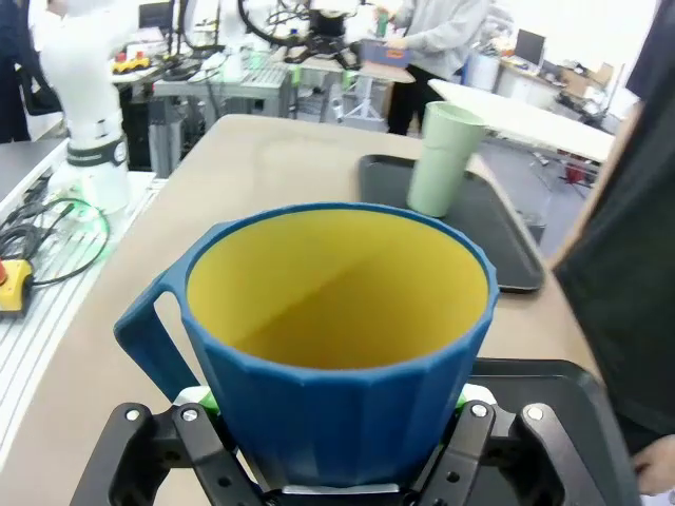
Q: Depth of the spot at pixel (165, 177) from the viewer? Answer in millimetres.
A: 1897
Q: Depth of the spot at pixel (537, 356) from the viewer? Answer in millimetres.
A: 385
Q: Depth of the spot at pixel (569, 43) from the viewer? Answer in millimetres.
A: 3237
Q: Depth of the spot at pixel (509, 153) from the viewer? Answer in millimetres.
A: 3383
